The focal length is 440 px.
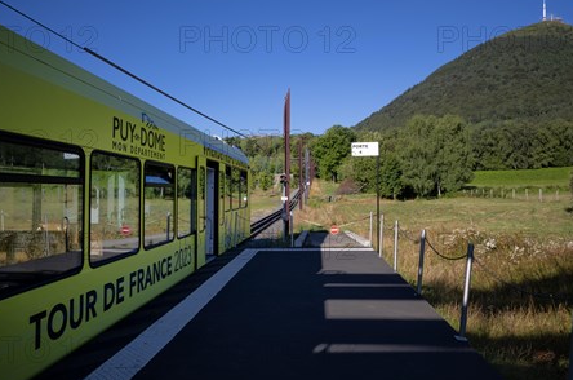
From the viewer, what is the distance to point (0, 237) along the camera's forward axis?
382cm

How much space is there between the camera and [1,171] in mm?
3626

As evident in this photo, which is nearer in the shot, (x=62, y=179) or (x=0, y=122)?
(x=0, y=122)

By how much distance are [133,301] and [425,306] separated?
417cm

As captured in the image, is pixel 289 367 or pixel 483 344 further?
pixel 483 344

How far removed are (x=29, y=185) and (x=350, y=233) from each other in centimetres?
1358

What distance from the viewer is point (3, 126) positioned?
3.61 m

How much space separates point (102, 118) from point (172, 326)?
2678mm

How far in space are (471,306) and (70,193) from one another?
6.51m

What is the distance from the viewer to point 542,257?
1050 cm

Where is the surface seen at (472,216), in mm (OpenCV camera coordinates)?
(12224, 1733, 28626)

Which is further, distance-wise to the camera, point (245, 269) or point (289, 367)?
point (245, 269)

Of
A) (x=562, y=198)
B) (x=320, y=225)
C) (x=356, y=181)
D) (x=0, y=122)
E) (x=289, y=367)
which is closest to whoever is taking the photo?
(x=0, y=122)

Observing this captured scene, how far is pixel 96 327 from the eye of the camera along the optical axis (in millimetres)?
5196

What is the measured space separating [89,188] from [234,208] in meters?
8.15

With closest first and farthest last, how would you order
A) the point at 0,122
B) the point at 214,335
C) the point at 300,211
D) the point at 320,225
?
the point at 0,122, the point at 214,335, the point at 320,225, the point at 300,211

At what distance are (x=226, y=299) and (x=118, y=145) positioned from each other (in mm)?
2900

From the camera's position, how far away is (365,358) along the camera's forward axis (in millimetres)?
4579

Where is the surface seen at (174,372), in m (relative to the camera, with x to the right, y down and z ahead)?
(-1.04, 1.71, 4.27)

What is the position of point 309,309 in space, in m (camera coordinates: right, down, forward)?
(0.33, 1.73, 6.49)

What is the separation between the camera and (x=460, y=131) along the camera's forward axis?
56297 mm

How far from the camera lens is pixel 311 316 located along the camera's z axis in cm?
616

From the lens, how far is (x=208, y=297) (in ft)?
23.4
